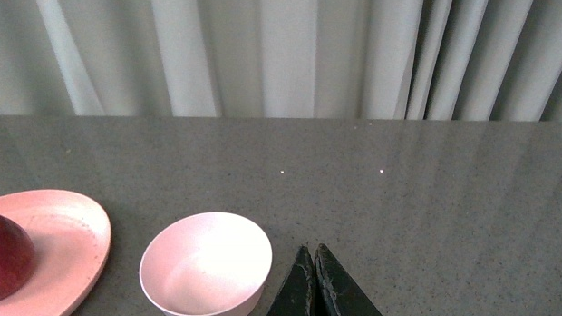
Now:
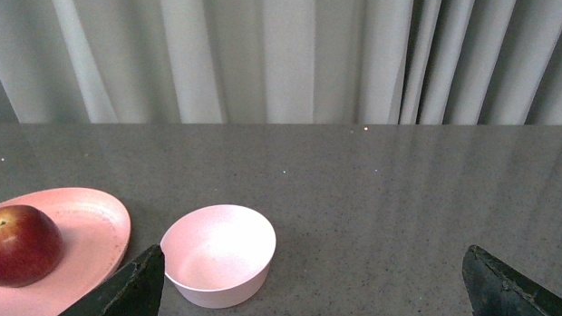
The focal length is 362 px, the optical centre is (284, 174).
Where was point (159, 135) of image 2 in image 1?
[149, 130]
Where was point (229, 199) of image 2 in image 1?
[222, 202]
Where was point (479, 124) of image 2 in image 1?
[492, 120]
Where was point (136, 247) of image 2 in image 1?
[118, 257]
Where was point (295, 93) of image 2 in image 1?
[294, 86]
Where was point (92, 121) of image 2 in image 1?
[76, 113]
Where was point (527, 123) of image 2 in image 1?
[542, 120]
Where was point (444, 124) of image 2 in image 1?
[454, 120]
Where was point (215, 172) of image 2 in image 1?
[207, 172]
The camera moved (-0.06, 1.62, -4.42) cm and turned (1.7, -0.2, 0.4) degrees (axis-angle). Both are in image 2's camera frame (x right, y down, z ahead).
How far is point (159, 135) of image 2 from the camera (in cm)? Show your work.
Same point in image 1: (149, 130)
Lens distortion: small
Corrected for the turn = (149, 130) rotated by (-1.7, 0.2, -0.4) degrees = (151, 142)
Disparity in x = 151 - 159 = -8 px, too small to triangulate
Depth ~ 69.6 cm
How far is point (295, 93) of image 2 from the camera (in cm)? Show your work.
Same point in image 1: (294, 86)
Lens distortion: small
Corrected for the turn = (294, 86) rotated by (-1.7, 0.2, -0.4) degrees = (295, 97)
Disparity in y = 97 - 93 = 4 px, too small to triangulate
Depth ~ 68.6 cm
